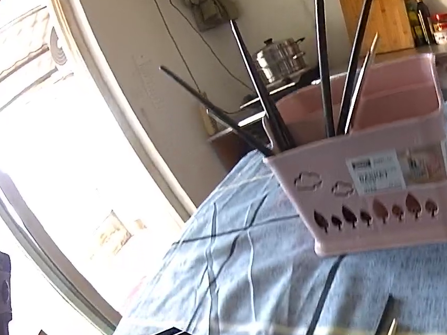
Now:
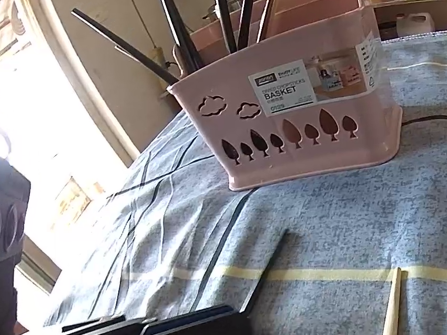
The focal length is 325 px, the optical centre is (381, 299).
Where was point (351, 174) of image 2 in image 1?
[432, 250]
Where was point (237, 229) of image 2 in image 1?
[335, 293]
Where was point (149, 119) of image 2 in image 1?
[197, 163]
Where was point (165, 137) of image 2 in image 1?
[227, 189]
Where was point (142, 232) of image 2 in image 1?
[226, 285]
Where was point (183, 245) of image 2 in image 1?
[279, 304]
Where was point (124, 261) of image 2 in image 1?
[210, 311]
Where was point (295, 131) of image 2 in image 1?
[383, 210]
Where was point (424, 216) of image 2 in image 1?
out of view
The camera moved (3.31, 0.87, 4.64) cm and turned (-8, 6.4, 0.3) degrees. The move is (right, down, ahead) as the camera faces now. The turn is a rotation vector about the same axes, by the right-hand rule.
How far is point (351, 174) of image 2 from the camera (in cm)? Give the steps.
In image 1: (432, 250)
Lens distortion: too large to triangulate
Estimated depth ~ 20.8 cm
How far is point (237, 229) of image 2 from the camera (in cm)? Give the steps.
In image 1: (335, 293)
Lens distortion: too large to triangulate
Estimated depth ~ 20.4 cm
